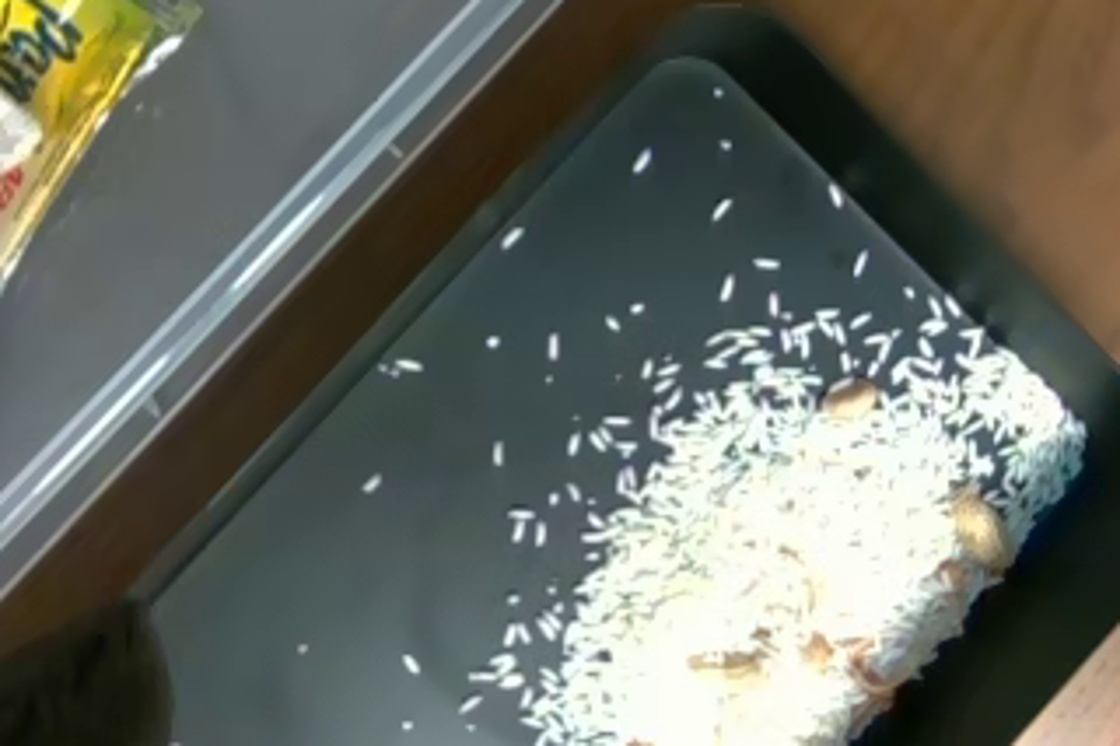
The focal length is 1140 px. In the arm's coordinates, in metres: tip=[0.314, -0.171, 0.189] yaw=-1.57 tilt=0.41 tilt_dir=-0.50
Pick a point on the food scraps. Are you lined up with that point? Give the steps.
Food scraps: pixel (782, 548)
Going straight down, the gripper lands at: (551, 361)
Gap right in the image ≈ 0.061 m
Gap up in the image ≈ -0.053 m
Image right, in the arm's axes = (cos(yaw), sin(yaw)) = (cos(-1.57), sin(-1.57)) = (0.001, -1.000)
Image up, in the arm's axes = (-sin(yaw), cos(yaw)) = (1.000, 0.001)
Move = gap right · image right + gap up · image up = 0.061 · (0.001, -1.000) + (-0.053) · (1.000, 0.001) = (-0.053, -0.061) m
New position = tip + move = (0.314, -0.171) + (-0.053, -0.061) = (0.261, -0.232) m
Length of the move = √((-0.053)² + (-0.061)²) = 0.081 m
Lined up (within 0.02 m)? 0.081 ≥ 0.02, so no
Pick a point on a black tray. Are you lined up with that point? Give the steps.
Black tray: pixel (1107, 499)
Going straight down, the gripper lands at: (551, 361)
Gap right in the image ≈ 0.152 m
Gap up in the image ≈ -0.042 m
Image right, in the arm's axes = (cos(yaw), sin(yaw)) = (cos(-1.57), sin(-1.57)) = (0.001, -1.000)
Image up, in the arm's axes = (-sin(yaw), cos(yaw)) = (1.000, 0.001)
Move = gap right · image right + gap up · image up = 0.152 · (0.001, -1.000) + (-0.042) · (1.000, 0.001) = (-0.042, -0.152) m
New position = tip + move = (0.314, -0.171) + (-0.042, -0.152) = (0.272, -0.323) m
Length of the move = √((-0.042)² + (-0.152)²) = 0.158 m
Lined up (within 0.02 m)? 0.158 ≥ 0.02, so no
